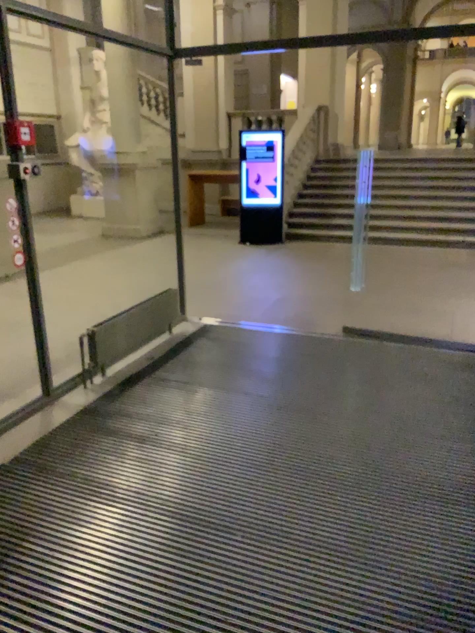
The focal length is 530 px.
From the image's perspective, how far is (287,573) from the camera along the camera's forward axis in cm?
204

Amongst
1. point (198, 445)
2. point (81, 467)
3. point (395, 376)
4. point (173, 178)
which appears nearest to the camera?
point (81, 467)

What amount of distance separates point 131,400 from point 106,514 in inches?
44.8

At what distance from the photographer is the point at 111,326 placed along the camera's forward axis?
392 cm

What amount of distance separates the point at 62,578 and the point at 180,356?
2.25 metres

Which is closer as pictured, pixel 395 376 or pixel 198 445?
pixel 198 445

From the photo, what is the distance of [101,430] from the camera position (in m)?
3.09

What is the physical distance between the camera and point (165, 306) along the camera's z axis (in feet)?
15.3

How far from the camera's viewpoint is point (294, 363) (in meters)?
3.99

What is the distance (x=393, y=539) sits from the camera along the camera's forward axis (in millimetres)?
2211

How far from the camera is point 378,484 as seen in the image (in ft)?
8.42

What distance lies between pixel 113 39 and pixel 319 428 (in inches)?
117

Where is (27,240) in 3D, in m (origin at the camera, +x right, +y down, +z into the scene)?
(-1.24, -0.41, 3.13)

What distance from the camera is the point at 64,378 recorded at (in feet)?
12.5

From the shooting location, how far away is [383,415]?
322 cm

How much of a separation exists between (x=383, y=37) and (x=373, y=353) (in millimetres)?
2326

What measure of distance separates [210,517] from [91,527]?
514 millimetres

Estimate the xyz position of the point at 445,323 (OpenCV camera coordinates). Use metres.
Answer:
(1.85, 0.13, 4.69)

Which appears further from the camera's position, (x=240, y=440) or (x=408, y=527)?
(x=240, y=440)

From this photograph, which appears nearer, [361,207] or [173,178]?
[361,207]

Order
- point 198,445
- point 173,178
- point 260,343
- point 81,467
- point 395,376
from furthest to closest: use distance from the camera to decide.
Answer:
1. point 173,178
2. point 260,343
3. point 395,376
4. point 198,445
5. point 81,467

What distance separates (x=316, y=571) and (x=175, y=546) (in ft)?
1.89

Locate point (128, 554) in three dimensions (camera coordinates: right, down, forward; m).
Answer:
(-0.44, 0.99, 2.14)
